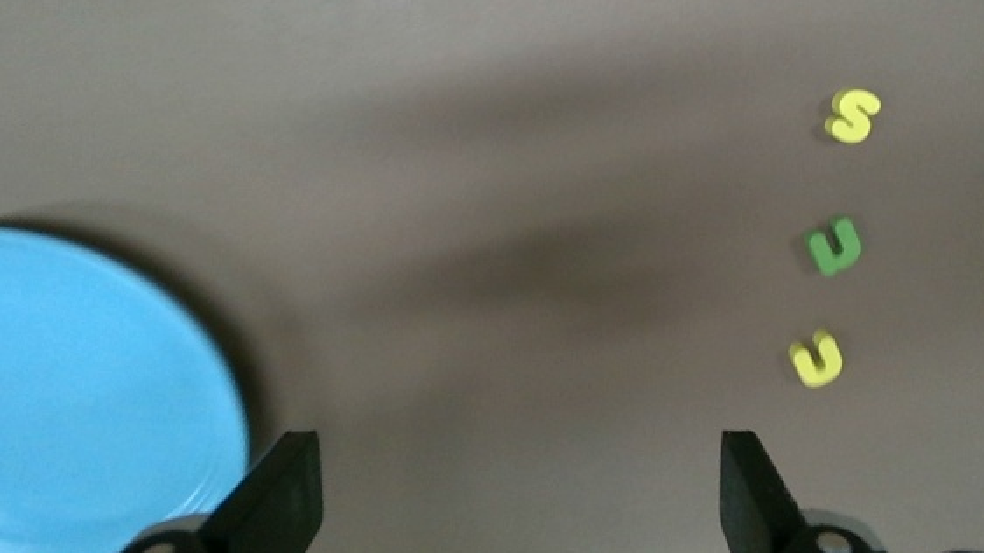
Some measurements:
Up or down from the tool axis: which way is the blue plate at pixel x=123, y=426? down
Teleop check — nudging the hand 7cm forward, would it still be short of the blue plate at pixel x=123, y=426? yes
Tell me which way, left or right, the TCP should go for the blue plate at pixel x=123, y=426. left
